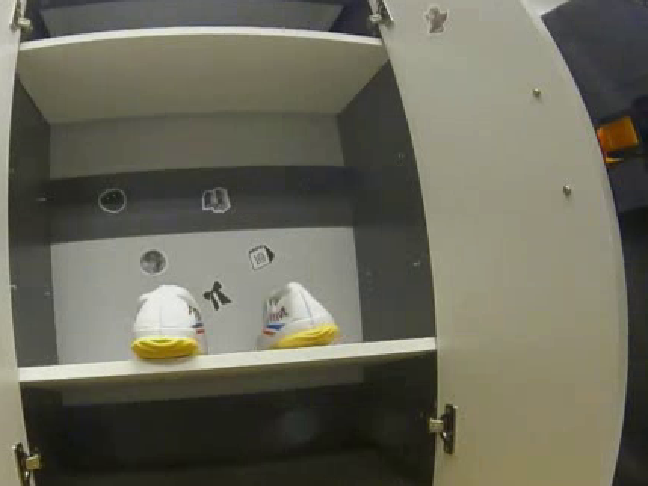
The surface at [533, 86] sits 34.8 centimeters from the camera.
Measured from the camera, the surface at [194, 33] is 50.2 centimeters away.
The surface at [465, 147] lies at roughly 45.7 centimeters from the camera.
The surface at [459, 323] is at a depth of 48.3 centimeters.
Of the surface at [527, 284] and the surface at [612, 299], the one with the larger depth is the surface at [527, 284].
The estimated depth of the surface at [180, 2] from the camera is 63.8 centimeters.
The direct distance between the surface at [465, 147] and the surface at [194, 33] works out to 32.2 centimeters.
